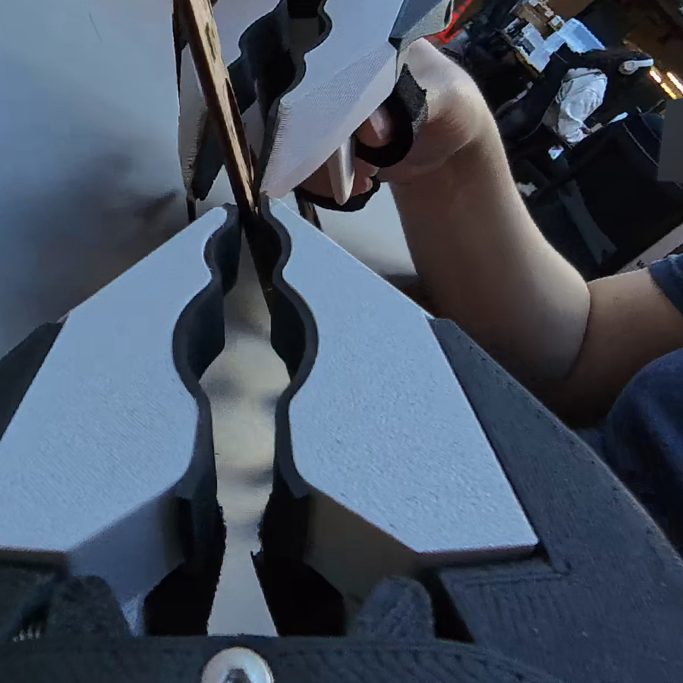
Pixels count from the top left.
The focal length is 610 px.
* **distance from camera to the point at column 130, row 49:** 11.5 inches
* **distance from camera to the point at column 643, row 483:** 11.9 inches
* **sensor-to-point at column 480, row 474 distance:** 3.1 inches
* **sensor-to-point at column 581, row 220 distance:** 91.7 inches
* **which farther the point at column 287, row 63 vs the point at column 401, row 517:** the point at column 287, row 63
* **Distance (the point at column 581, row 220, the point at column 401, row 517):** 96.8 inches
